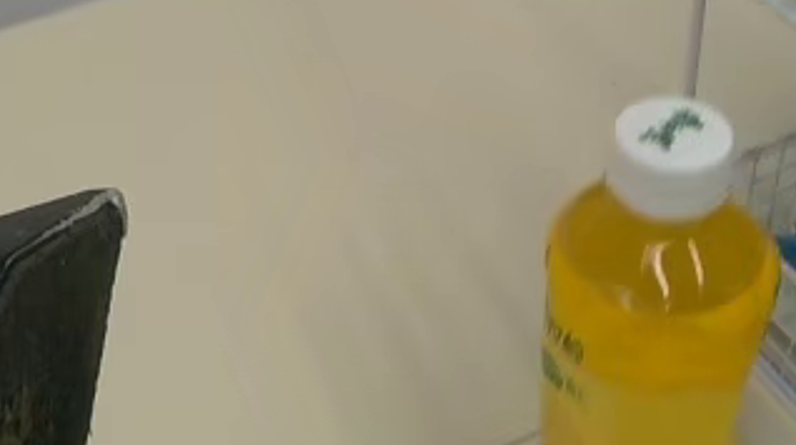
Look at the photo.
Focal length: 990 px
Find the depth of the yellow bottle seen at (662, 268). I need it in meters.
0.246
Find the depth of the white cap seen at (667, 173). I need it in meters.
0.232
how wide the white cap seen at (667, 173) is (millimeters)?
28
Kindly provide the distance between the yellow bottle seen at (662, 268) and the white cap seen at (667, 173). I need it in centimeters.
2.8
